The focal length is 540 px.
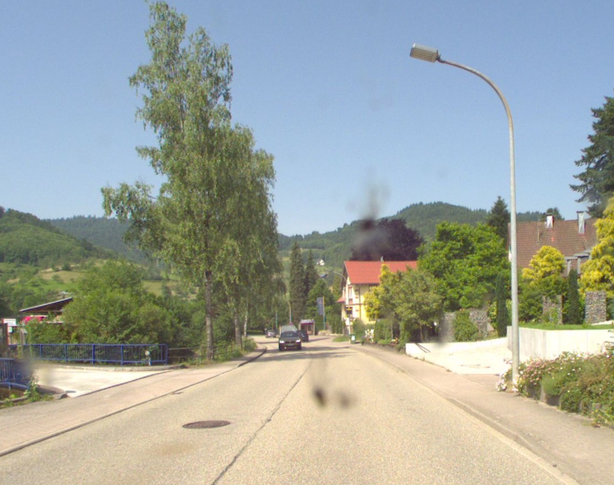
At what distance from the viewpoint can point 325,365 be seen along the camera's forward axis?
77.0 ft

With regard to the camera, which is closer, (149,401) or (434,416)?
(434,416)

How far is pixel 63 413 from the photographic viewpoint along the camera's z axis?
443 inches

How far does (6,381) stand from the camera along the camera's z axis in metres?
16.1

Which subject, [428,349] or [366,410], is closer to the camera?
[366,410]

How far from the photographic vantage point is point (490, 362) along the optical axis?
20094mm

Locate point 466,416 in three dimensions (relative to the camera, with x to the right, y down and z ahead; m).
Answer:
(2.83, 3.03, 9.03)

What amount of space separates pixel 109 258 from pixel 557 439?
4021 cm

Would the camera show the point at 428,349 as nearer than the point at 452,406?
No

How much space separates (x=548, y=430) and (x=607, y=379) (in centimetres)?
142

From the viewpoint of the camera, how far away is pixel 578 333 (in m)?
19.2

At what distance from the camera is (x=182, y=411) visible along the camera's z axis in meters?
10.8

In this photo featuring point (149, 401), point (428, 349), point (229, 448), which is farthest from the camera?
point (428, 349)

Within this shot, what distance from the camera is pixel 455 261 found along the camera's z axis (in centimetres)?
3885

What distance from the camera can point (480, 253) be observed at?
37393mm

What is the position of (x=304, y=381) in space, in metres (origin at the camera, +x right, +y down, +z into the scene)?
(-0.03, 4.17, 15.88)

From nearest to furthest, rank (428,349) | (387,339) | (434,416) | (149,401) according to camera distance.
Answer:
(434,416) < (149,401) < (428,349) < (387,339)

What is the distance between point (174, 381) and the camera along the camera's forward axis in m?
18.0

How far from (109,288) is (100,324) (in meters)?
5.15

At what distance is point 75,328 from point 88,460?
32884mm

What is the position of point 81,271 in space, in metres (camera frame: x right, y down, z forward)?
(-16.55, 2.33, 40.93)

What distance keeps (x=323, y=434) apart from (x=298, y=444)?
912 millimetres

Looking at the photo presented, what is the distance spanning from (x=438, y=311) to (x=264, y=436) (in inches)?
939
